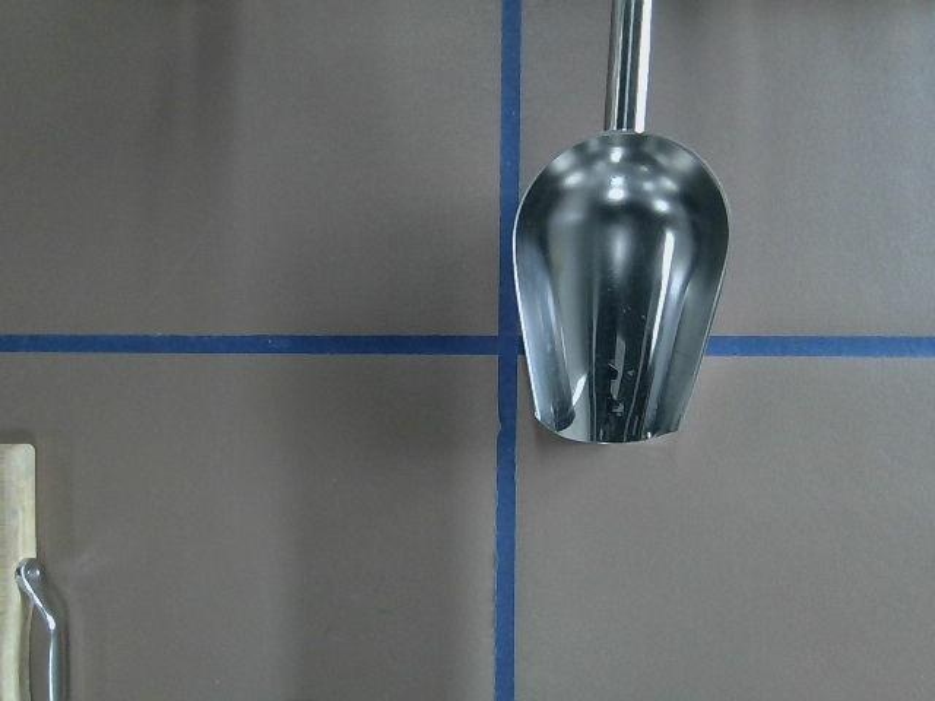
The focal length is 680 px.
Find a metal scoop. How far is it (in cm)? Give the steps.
Pixel: (621, 222)
Edge pixels: (516, 221), (726, 221)
Size in the image = 726 − 516 = 210 px
Physical size ≈ 9.3 cm
Depth = focal length × physical size / size in the image = 680 × 9.3 / 210 = 30.1 cm
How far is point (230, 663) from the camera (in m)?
0.359
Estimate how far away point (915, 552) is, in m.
0.331
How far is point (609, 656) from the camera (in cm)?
34.2
